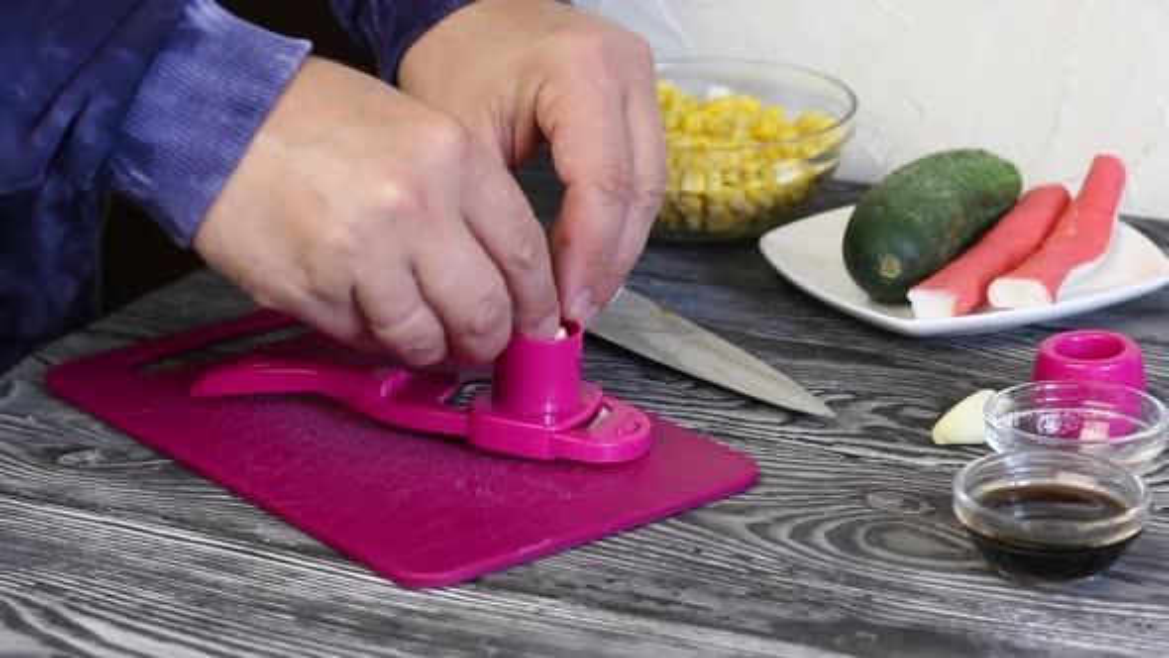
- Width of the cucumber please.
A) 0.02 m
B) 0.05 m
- B)
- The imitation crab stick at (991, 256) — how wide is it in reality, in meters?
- 0.02 m.
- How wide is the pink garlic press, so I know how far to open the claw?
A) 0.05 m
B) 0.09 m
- A)
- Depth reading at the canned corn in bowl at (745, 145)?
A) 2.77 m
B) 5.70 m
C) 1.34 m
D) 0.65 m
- C)
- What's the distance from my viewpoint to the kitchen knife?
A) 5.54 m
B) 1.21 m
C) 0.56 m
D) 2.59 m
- B)
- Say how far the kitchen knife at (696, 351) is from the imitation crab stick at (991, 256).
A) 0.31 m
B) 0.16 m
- B)
